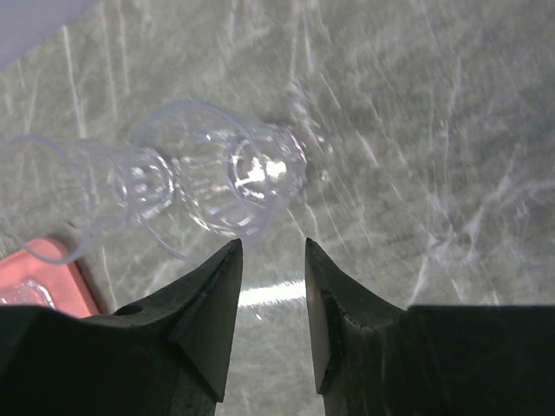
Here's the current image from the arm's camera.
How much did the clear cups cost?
I can't tell from the photo.
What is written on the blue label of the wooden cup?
The cups are clear, with no blue label visible.
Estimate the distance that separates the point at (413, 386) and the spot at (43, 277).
roughly 438 mm
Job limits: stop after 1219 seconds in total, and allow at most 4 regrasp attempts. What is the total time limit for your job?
1219 seconds.
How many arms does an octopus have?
An octopus has eight arms.
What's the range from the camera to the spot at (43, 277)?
roughly 369 mm
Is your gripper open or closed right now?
Open.
